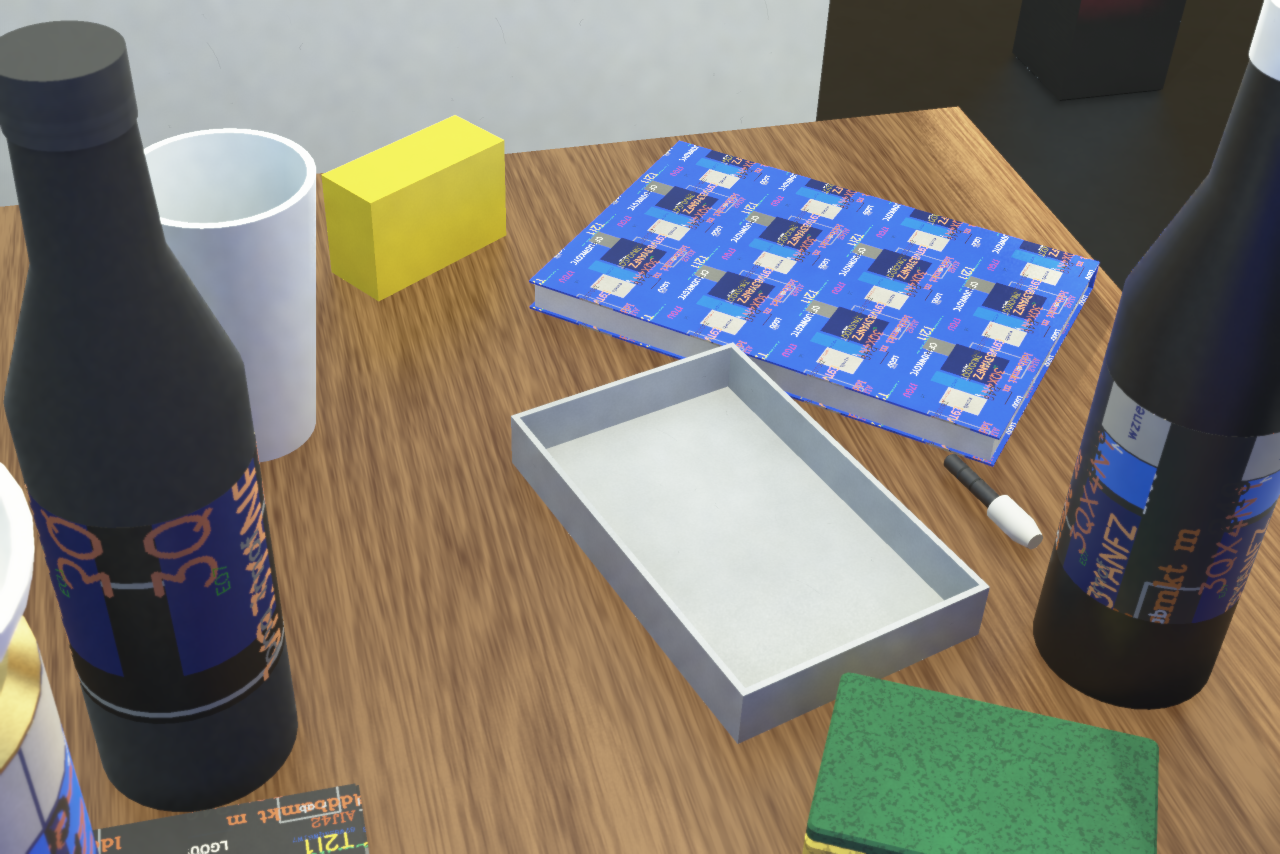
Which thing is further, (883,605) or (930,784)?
(883,605)

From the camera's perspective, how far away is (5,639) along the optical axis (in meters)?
0.225

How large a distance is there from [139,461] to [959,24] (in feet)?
8.374

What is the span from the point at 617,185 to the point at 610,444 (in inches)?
7.79

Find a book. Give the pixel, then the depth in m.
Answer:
(826, 295), 0.675 m

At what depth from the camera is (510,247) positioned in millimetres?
721

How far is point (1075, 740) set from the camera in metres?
0.474

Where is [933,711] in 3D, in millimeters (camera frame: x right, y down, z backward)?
(88, 85, -480)

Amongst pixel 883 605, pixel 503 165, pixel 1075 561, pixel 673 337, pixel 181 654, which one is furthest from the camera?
pixel 503 165

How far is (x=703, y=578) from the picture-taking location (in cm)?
55.7

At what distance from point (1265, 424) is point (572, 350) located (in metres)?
0.298

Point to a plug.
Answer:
(997, 505)

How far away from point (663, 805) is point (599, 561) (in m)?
0.103

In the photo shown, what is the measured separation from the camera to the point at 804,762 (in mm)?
499

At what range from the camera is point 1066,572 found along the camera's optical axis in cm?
51.2

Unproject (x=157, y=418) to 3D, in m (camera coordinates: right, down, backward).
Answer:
(-0.118, -0.002, -0.390)

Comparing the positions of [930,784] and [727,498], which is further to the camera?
[727,498]

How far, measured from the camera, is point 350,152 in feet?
3.283

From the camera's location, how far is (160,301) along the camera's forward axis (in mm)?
386
